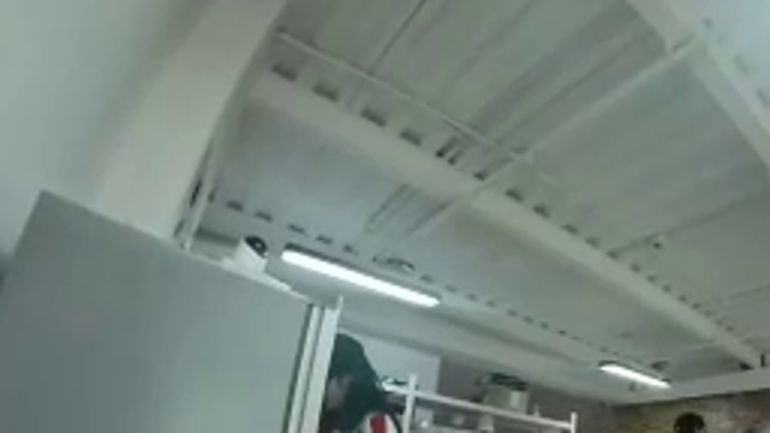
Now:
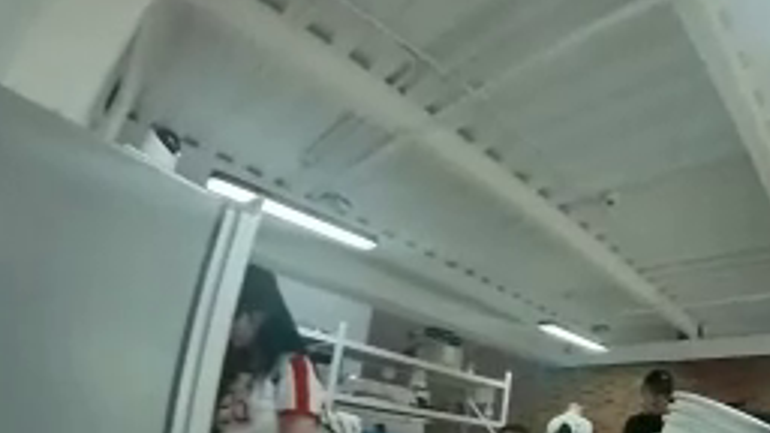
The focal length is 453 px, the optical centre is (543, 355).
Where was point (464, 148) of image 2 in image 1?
[514, 208]
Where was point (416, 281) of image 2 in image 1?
[480, 331]
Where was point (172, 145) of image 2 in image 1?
[256, 239]
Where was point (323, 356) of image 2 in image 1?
[398, 406]
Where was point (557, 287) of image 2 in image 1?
[616, 328]
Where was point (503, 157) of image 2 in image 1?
[551, 213]
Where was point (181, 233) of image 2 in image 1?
[278, 330]
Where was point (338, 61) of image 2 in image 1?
[391, 140]
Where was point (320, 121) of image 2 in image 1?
[379, 194]
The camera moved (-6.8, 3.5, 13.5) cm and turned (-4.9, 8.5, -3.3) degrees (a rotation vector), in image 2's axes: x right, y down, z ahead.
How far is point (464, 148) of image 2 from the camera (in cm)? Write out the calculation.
Same point in image 1: (514, 208)
Lens distortion: too large to triangulate
Depth by eye ≈ 251.5 cm
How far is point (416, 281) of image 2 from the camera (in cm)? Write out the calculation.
Same point in image 1: (480, 331)
Lens distortion: small
With the camera's turn undone = (480, 331) rotated by (4.9, -8.5, 3.3) degrees = (411, 285)
Parallax in x = 411 − 416 = -5 px, too small to triangulate
Depth by eye ≈ 437.5 cm
